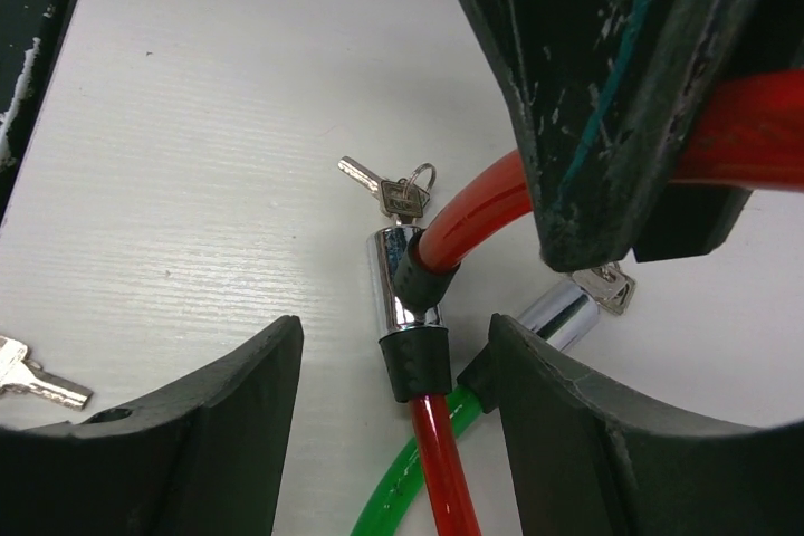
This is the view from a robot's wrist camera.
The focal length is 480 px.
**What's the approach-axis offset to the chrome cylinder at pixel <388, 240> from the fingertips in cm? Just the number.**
3.2

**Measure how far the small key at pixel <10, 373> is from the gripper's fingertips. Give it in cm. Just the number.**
12.6

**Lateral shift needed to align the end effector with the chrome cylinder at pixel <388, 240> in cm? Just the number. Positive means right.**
-0.3

